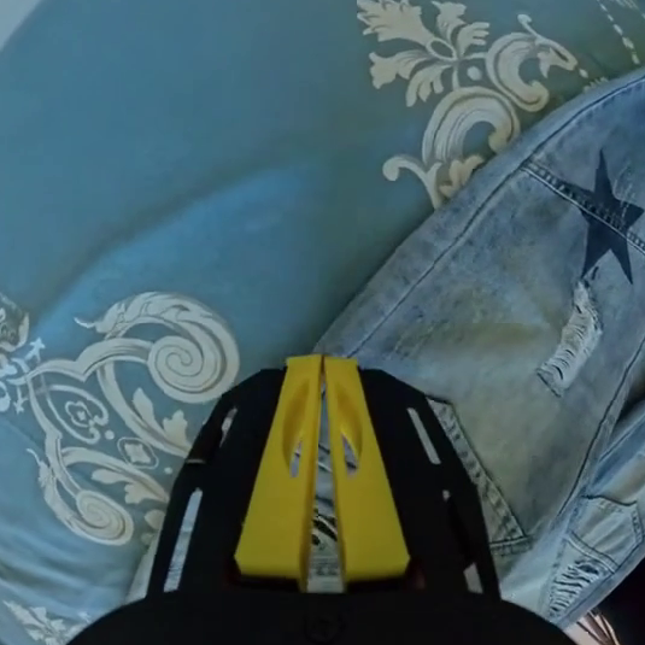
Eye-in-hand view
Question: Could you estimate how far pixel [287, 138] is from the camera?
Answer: Approx. 197 millimeters.

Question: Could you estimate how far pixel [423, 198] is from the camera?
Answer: Approx. 208 millimeters.

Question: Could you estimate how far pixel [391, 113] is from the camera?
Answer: Approx. 200 millimeters.

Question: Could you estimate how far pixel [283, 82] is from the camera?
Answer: Approx. 193 millimeters.

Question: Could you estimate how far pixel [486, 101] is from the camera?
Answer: Approx. 204 millimeters.

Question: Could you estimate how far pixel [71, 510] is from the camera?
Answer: Approx. 209 millimeters.

